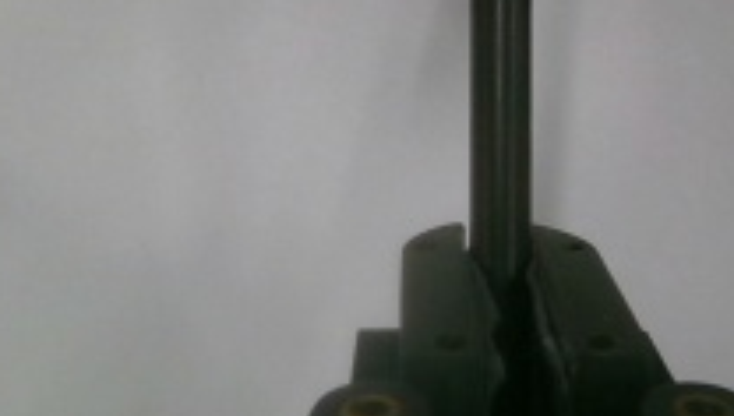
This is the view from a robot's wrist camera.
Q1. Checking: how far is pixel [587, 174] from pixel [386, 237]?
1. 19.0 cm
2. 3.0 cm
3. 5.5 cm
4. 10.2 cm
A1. 3.

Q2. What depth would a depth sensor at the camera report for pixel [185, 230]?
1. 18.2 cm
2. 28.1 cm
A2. 1.

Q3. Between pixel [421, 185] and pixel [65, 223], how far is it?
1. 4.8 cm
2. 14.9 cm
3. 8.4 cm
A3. 3.

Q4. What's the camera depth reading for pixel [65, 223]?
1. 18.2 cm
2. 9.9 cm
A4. 1.

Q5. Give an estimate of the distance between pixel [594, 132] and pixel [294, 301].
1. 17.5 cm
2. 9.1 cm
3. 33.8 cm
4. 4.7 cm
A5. 2.

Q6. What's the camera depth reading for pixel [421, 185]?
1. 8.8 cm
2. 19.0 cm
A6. 2.

